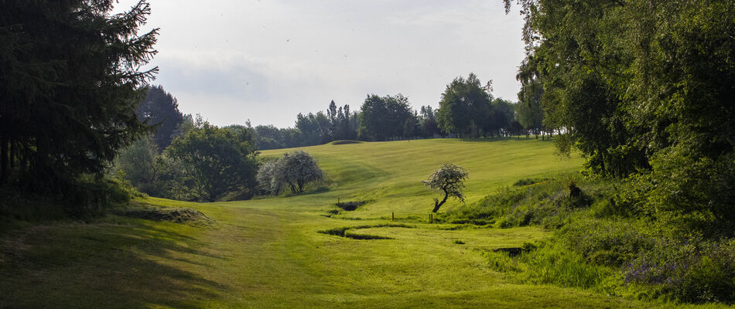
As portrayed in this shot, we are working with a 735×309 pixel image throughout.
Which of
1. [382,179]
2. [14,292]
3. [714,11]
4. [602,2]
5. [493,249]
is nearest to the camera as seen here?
[14,292]

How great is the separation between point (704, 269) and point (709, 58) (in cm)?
730

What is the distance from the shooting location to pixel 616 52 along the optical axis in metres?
22.9

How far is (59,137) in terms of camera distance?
17.1m

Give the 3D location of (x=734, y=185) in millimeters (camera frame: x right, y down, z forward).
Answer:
(11806, 1008, 13664)

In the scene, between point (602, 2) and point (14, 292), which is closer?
point (14, 292)

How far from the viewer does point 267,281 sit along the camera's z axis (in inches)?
523

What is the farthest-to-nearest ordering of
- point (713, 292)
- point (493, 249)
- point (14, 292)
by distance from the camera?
point (493, 249) > point (713, 292) > point (14, 292)

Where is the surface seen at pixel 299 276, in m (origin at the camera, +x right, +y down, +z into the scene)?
(-2.33, 4.15, 14.45)

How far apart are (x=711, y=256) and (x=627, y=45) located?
1120 cm

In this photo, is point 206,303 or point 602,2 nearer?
point 206,303

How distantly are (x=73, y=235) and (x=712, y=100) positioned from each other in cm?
2281

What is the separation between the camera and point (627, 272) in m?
13.2

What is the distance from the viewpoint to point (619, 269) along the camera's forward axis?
1510 centimetres

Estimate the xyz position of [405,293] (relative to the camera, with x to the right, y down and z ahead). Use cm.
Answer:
(111, 405, 1233)

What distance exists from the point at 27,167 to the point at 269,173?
2249 inches

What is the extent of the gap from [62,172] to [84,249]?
24.4 ft

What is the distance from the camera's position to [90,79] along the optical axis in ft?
63.1

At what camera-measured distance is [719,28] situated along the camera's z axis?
45.5 ft

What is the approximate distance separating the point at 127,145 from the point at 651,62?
80.3 ft

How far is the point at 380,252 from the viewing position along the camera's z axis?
62.5ft

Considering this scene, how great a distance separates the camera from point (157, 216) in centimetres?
2433

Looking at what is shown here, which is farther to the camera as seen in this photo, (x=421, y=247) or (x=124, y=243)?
(x=421, y=247)
